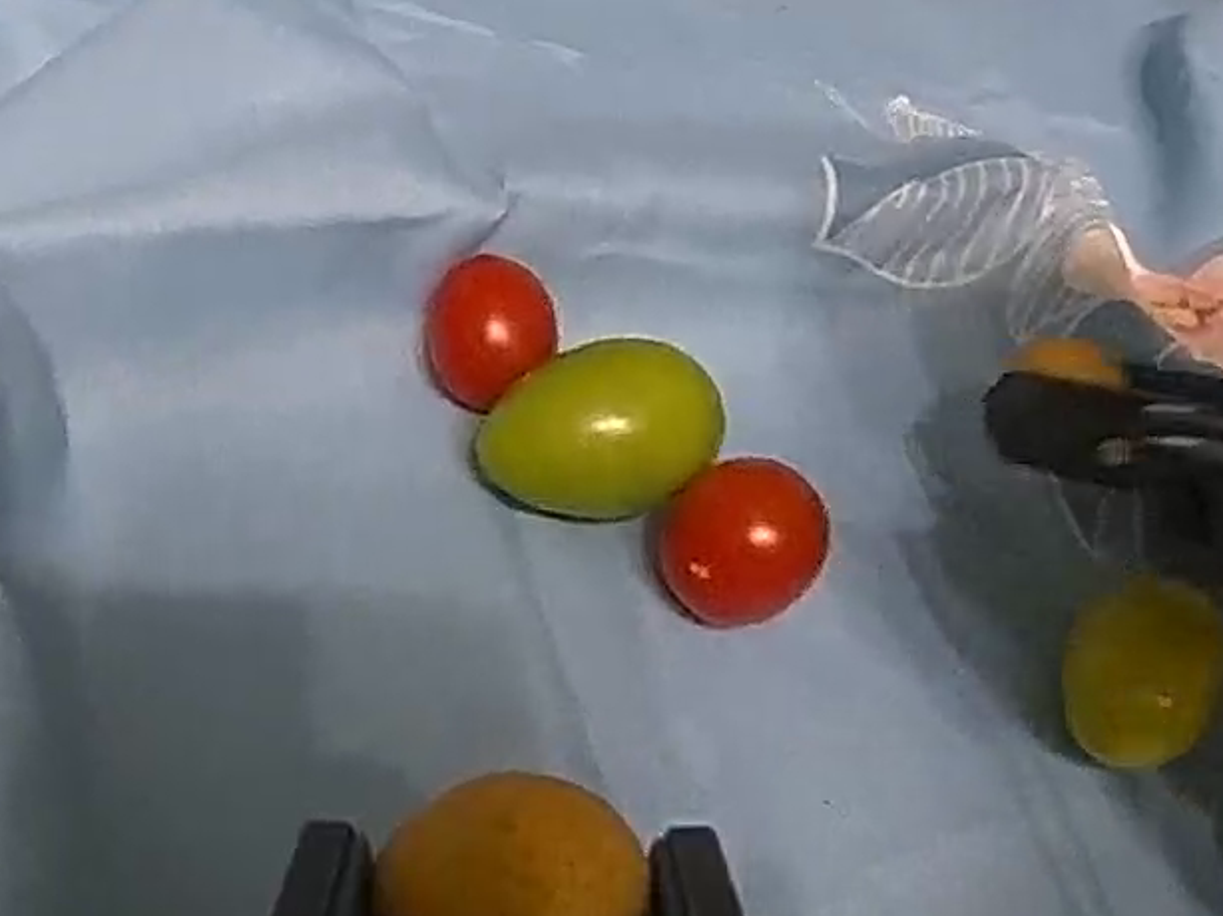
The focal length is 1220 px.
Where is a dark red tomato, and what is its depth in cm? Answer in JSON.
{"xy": [745, 536], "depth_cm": 20.9}
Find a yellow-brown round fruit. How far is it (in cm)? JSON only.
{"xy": [514, 895], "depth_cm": 10.5}
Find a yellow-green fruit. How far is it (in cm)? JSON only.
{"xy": [1144, 662], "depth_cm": 21.2}
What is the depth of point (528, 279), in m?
0.237
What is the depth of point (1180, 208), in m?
0.374
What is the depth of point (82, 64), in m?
0.237
